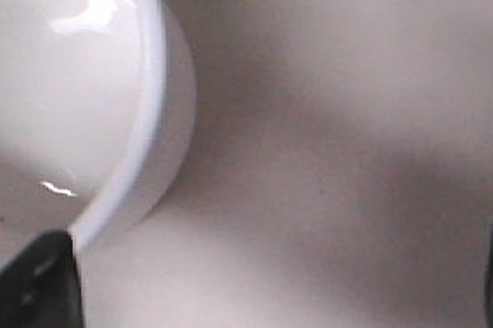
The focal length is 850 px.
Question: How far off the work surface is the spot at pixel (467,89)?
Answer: approx. 0 mm

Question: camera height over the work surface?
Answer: approx. 249 mm

